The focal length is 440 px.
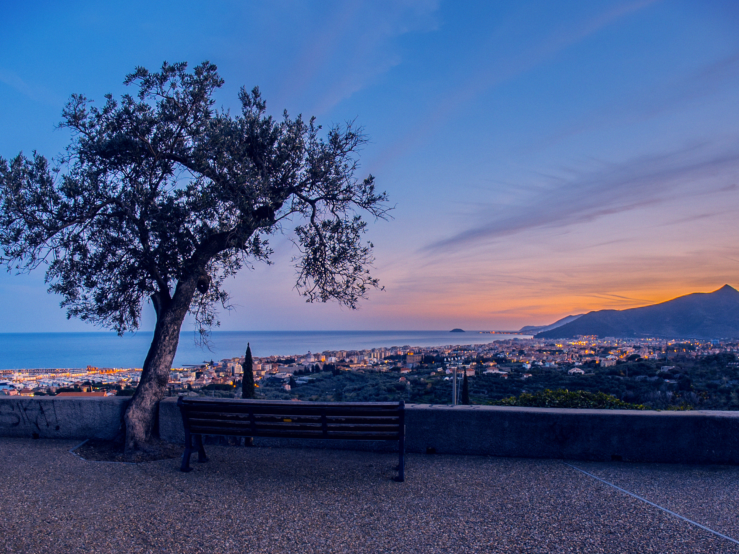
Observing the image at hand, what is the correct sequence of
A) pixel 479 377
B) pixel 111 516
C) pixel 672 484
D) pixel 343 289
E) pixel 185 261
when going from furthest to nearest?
pixel 479 377 > pixel 343 289 > pixel 185 261 > pixel 672 484 > pixel 111 516

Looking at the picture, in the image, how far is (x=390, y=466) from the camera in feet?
16.4

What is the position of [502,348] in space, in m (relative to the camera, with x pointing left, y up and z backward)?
(-9.62, -5.18, -31.45)

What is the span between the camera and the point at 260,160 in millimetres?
6310

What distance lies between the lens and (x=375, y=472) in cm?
475

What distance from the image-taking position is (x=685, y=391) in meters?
11.3

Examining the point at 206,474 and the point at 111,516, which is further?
the point at 206,474

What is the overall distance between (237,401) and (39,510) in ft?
6.05

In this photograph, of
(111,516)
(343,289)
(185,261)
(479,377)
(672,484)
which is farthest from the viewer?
(479,377)

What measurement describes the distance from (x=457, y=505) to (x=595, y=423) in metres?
2.37

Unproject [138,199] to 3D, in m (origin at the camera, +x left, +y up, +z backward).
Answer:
(3.00, 1.01, -5.70)

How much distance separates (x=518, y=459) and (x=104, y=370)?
22121 mm

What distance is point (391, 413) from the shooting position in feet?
15.0

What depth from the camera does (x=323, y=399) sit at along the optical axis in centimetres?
1153

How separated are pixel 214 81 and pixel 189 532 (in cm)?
600

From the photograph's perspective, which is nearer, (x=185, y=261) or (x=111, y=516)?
(x=111, y=516)

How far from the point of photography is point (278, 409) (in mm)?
4718

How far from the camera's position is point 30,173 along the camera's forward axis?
19.0ft

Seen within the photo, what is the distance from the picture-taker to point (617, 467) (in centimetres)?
495

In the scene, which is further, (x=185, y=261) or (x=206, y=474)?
(x=185, y=261)

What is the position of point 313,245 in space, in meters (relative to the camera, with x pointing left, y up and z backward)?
(0.87, 0.48, -6.82)

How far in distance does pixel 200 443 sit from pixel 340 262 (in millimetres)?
3124

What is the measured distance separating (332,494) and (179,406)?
2017 millimetres
